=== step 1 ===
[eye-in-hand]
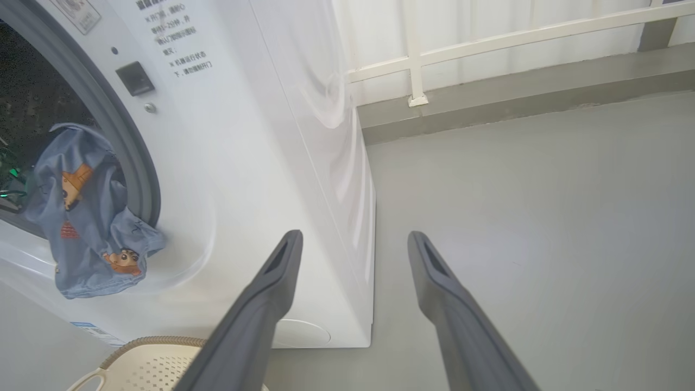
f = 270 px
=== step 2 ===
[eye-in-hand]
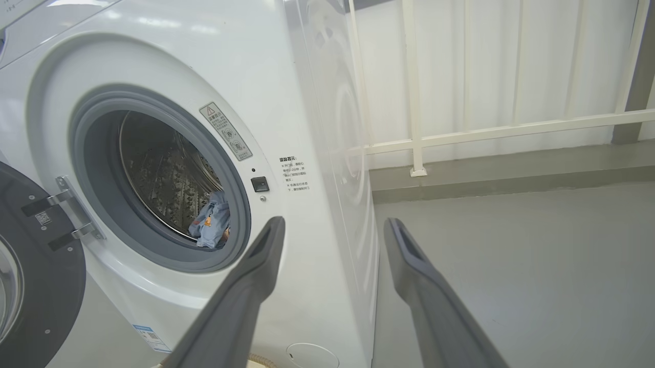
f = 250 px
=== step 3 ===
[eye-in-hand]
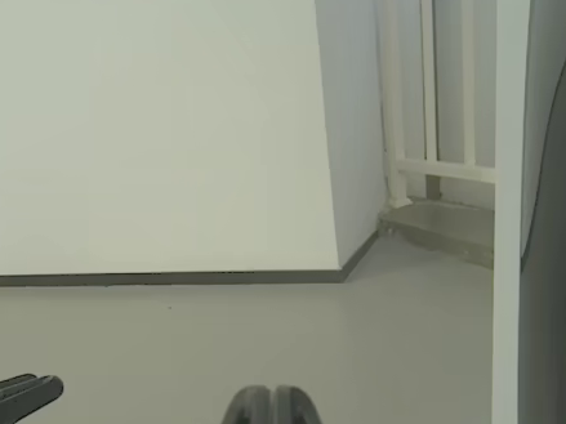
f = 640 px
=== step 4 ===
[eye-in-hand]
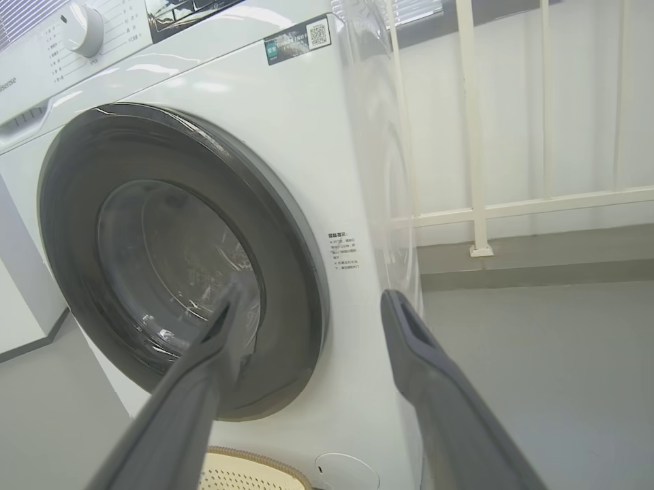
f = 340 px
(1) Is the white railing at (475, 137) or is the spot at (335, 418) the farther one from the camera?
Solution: The white railing at (475, 137)
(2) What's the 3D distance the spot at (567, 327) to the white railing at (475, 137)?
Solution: 0.569 m
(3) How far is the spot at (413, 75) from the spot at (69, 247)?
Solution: 1.001 m
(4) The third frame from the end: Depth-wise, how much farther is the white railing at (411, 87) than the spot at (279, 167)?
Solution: 0.646 m
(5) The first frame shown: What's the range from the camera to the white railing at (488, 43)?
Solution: 0.819 m
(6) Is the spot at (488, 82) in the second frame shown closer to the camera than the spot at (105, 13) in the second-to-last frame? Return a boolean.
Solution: True
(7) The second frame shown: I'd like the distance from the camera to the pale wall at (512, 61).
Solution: 0.880 m
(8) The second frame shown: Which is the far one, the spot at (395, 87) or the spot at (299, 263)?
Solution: The spot at (395, 87)
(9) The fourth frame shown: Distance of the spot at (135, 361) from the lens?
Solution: 0.528 m
